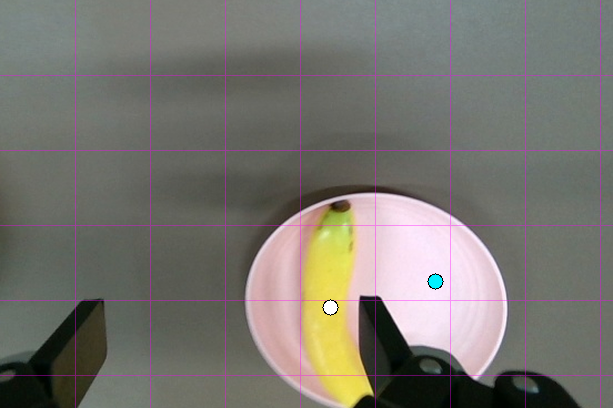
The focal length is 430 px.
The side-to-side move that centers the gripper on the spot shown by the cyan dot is 0.152 m right.
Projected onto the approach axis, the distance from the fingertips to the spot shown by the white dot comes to 0.155 m.
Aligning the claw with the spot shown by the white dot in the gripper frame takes 0.066 m right and 0.081 m down.
